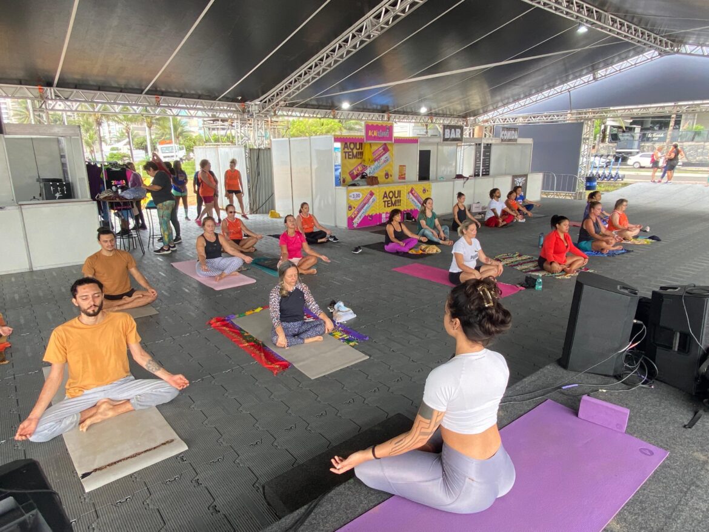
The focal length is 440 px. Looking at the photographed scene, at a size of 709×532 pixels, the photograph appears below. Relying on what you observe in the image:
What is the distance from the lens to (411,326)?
16.2 feet

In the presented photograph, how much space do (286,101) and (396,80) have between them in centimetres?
340

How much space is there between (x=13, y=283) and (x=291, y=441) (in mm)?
5943

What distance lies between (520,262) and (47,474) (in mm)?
7053

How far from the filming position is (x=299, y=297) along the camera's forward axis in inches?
172

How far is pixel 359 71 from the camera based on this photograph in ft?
39.5

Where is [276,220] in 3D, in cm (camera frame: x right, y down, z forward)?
(-221, -130, 1245)

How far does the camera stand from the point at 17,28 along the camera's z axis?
7262 mm

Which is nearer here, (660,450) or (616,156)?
(660,450)

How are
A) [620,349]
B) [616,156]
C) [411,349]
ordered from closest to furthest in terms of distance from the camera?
[620,349], [411,349], [616,156]

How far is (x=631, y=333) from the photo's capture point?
356 centimetres

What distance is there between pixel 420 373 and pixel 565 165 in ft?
56.8

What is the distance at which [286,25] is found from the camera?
8.87m

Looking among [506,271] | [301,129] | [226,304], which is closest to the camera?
[226,304]

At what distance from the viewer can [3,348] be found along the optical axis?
4188 mm

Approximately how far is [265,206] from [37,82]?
6.11m

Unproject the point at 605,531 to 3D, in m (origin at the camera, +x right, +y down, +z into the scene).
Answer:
(1.20, 1.26, 2.09)

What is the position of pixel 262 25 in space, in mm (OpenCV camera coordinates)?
(-1814, -4728, 8602)

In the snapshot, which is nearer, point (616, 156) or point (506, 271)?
point (506, 271)

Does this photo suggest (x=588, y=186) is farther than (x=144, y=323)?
Yes

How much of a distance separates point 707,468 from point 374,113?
16.3m

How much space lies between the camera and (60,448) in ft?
9.48

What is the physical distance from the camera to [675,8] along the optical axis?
948cm
